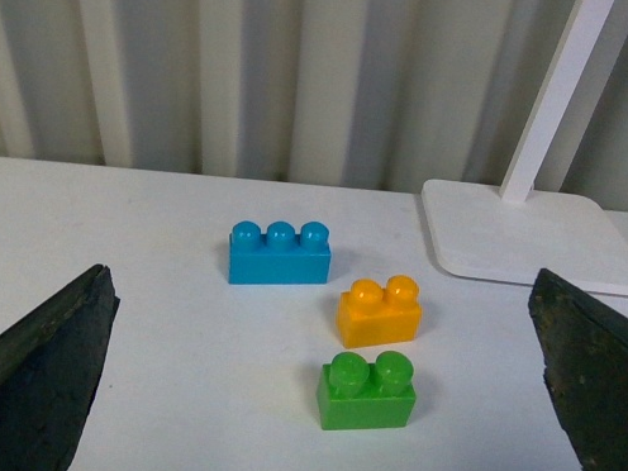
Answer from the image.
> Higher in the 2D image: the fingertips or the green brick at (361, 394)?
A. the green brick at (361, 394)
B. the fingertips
B. the fingertips
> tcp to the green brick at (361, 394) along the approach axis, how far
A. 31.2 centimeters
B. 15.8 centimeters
B. 15.8 centimeters
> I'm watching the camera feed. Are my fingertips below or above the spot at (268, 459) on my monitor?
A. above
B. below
A. above
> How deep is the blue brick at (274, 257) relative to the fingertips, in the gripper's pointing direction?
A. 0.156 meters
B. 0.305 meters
B. 0.305 meters
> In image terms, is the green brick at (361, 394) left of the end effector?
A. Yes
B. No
B. No
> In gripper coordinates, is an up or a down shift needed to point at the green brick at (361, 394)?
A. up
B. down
B. down
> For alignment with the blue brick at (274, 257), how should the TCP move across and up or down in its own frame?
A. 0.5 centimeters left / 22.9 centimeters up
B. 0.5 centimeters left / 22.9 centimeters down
B. 0.5 centimeters left / 22.9 centimeters down
